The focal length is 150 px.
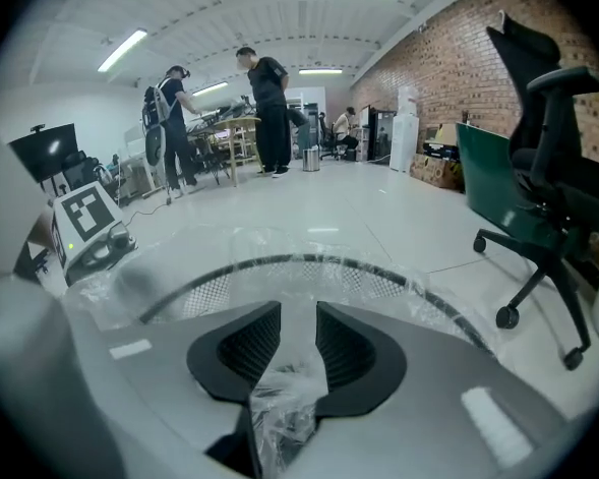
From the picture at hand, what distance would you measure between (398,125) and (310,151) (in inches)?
54.84

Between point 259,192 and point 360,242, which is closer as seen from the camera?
point 360,242

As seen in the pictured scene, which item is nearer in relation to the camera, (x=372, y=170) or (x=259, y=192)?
(x=259, y=192)

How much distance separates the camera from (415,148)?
1.730 m

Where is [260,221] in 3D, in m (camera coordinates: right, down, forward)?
(-0.209, -0.098, 0.811)

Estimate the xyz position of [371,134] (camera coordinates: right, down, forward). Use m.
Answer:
(1.518, -2.178, 2.634)

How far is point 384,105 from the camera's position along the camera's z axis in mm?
2334

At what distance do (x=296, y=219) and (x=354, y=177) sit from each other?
120.4cm

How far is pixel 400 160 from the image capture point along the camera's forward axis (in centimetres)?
185.5

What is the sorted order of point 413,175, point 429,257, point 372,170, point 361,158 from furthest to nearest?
point 361,158, point 372,170, point 413,175, point 429,257

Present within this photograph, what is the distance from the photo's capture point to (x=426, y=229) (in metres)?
0.633

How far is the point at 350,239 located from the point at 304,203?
468mm

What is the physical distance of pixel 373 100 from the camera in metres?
2.672

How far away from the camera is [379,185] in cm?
130.9

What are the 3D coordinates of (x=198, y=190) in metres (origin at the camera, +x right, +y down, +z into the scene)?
(-1.296, -0.615, 1.712)

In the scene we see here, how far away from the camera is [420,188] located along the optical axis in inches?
47.86

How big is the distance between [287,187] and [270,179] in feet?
1.683

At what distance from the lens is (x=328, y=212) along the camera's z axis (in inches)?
33.65

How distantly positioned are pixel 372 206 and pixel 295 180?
982mm

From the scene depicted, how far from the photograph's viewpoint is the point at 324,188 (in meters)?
1.262

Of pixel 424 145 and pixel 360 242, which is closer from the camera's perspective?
pixel 360 242

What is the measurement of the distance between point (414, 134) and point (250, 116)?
2225 millimetres

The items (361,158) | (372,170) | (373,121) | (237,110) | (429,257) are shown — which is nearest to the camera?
(429,257)
